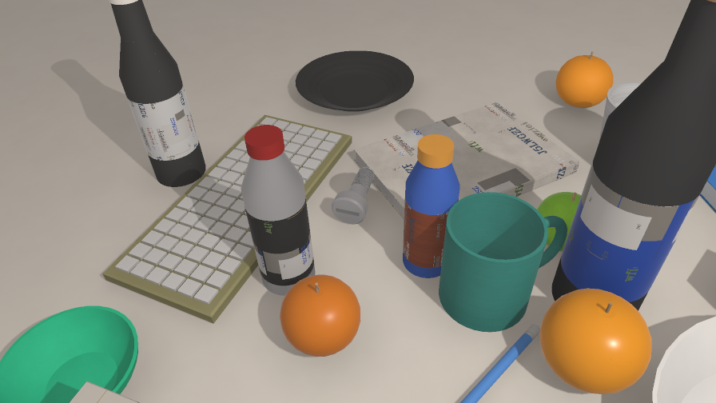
Question: Please report the distance between the lens and the bottle at 428,205. Give it in inches.
Answer: 18.3 inches

Question: Please report the distance between the lens and the book at 479,155. Give it in inches.
Answer: 25.3 inches

Question: Please report the distance between the lens and the point at 207,228. Give it in inches.
Answer: 22.3 inches

Question: Please report the distance between the lens and the bolt at 353,199. Give it in inches.
Answer: 22.1 inches

Question: Please report the distance between the lens and the point at 612,77. Give it in inches.
Answer: 27.8 inches

Question: Please report the distance between the lens and the point at 316,206. Give it in inches.
Answer: 24.0 inches

Question: What's the distance from my viewpoint to the point at 240,224? Give it in inches.
Answer: 22.4 inches

Question: Give me the range from the camera to the point at 669,97. Give it in inches.
Answer: 13.6 inches

